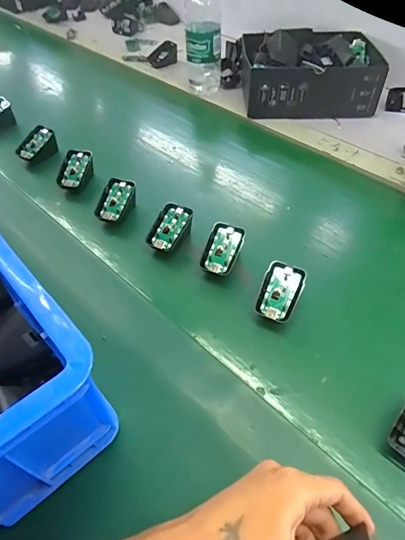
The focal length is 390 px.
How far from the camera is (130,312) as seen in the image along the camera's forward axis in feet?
1.52

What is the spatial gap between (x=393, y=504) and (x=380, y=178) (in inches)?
18.17

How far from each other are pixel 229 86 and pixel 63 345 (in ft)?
2.41

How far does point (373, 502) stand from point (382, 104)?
69.2 cm

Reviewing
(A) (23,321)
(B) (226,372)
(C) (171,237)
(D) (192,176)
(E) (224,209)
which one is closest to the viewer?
(A) (23,321)

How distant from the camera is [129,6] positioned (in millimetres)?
1172

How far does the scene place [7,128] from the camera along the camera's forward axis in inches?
29.77

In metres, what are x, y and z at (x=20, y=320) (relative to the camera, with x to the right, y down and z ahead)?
(-0.141, 0.040, 0.305)

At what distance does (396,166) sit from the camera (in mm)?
626

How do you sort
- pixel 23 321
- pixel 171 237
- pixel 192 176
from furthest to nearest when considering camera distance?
pixel 192 176
pixel 171 237
pixel 23 321

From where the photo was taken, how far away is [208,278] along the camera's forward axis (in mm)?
515

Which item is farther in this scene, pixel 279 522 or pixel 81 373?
pixel 81 373

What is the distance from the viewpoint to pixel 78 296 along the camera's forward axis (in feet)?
1.58

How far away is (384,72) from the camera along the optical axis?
0.68m

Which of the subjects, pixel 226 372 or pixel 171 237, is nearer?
pixel 226 372

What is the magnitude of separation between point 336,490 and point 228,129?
0.81 metres

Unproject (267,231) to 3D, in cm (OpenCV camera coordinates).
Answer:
(9.5, -5.7, 57.5)

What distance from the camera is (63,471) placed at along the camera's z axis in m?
0.35

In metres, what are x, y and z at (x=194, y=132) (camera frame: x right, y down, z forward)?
(-0.018, -0.312, 0.889)

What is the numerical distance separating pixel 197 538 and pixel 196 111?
0.82m

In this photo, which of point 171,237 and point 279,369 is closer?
point 279,369

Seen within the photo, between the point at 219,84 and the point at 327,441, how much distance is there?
72.3 cm

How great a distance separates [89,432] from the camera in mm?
351
